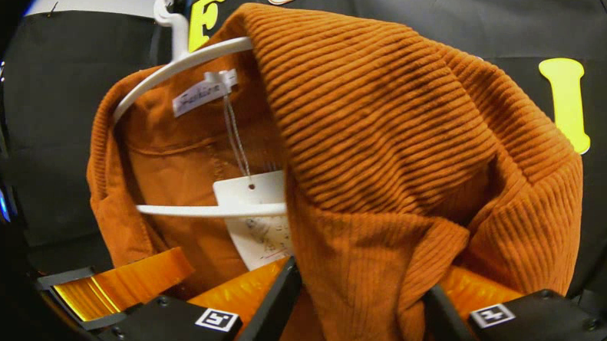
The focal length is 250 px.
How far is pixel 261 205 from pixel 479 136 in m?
0.107

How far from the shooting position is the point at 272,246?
5.40 inches

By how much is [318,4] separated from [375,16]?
0.591ft

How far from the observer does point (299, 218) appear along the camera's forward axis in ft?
0.330

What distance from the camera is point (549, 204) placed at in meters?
0.055

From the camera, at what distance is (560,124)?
1.079 ft

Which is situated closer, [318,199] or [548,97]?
[318,199]

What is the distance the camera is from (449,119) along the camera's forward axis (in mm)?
72

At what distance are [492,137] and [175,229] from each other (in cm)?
20.3

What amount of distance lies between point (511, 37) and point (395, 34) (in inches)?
24.06

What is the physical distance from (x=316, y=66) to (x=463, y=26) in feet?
1.987

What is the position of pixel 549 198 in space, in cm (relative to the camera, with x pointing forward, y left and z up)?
(5.5, -8.8, -1.5)

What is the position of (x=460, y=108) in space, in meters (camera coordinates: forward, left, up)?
(0.070, -0.054, 0.024)

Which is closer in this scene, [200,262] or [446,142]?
[446,142]

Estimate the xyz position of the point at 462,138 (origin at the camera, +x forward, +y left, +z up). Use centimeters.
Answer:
(7.1, -5.4, 1.2)

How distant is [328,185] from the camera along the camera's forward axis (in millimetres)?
82

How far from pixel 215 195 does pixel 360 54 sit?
11.7cm

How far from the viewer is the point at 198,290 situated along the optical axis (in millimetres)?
172

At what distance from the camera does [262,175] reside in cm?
12.8

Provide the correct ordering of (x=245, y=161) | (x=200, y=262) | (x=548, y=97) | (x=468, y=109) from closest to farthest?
(x=468, y=109), (x=245, y=161), (x=200, y=262), (x=548, y=97)

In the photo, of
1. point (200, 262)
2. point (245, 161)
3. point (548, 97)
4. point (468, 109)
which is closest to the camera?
point (468, 109)

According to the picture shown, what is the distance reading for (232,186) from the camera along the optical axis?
13.5cm

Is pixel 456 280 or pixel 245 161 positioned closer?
pixel 456 280
